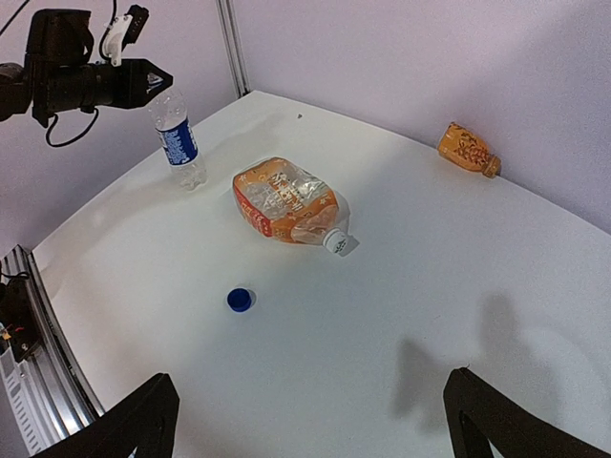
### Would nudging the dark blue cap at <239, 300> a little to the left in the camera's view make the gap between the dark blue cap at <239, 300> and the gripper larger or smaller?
Larger

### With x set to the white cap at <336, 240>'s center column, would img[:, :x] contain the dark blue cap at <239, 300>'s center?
Yes

